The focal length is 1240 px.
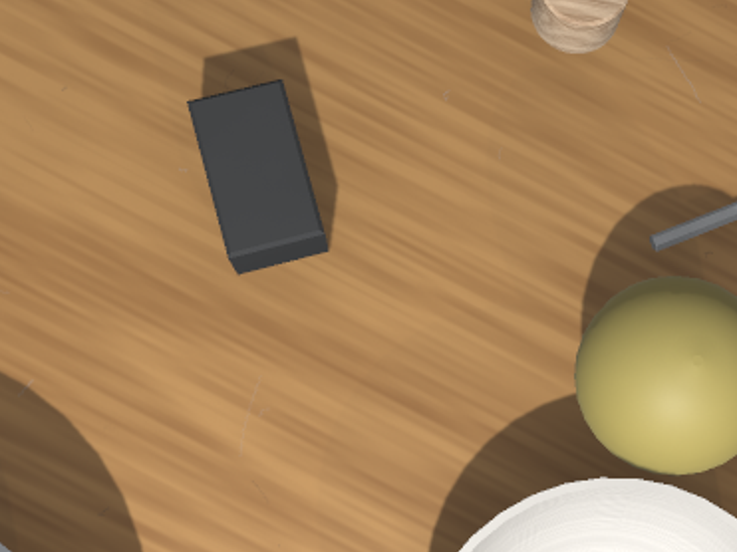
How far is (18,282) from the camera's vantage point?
17.71 inches

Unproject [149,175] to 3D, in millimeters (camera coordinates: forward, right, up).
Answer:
(457, -77, 36)

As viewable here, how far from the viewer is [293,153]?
428 mm

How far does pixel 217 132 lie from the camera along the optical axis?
430 millimetres

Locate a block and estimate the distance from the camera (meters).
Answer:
[257,177], 0.427 meters

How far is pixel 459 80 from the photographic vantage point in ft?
1.516

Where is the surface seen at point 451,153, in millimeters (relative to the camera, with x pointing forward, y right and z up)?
(456, 31, 45)

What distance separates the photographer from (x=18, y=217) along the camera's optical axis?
455mm

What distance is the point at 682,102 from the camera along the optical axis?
45.8cm

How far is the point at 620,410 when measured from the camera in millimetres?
381

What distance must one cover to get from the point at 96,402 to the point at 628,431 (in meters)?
0.184

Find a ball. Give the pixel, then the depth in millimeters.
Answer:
[674, 376], 371 millimeters

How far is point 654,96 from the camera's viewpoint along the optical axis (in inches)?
18.08
